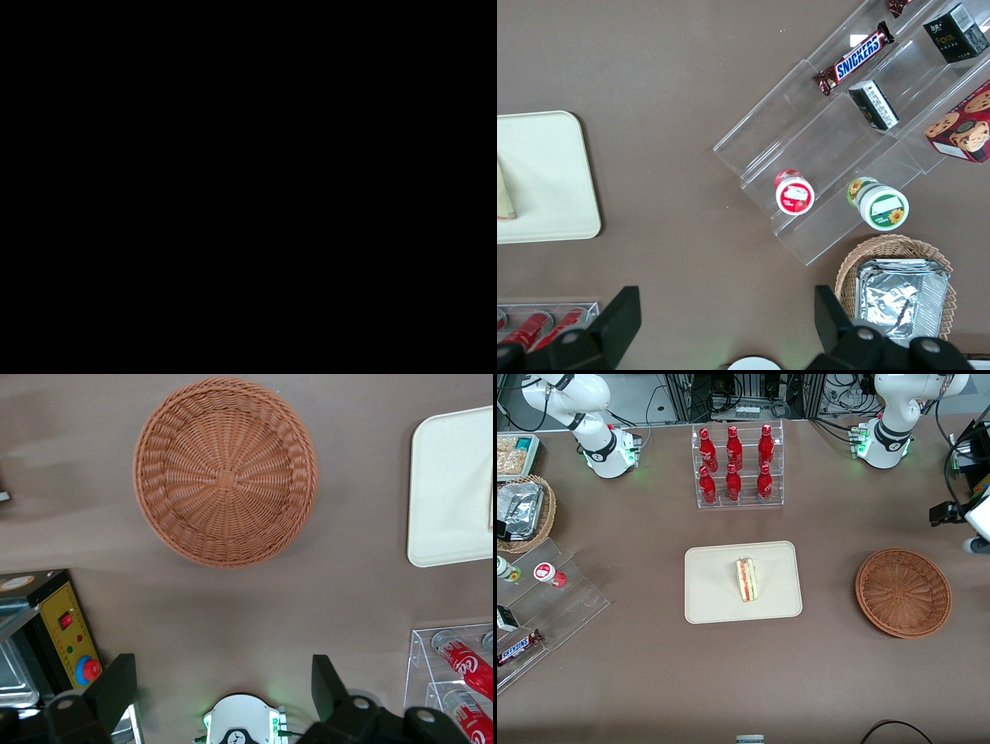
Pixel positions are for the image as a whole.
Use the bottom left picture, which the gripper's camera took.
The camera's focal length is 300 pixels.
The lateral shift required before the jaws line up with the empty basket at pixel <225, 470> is 2.5 cm left.
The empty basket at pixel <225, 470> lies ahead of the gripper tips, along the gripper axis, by 37.2 cm.
